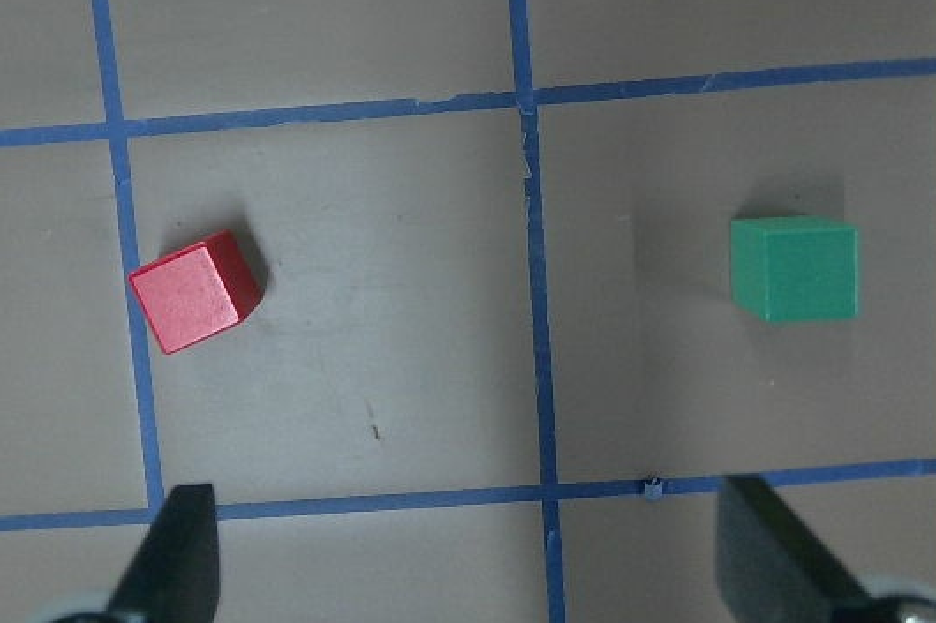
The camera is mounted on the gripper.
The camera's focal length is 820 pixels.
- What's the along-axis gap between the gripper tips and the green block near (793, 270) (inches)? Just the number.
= 10.6
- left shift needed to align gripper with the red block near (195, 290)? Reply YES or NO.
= YES
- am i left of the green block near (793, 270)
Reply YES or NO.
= YES
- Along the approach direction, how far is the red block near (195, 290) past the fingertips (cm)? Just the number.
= 27.8
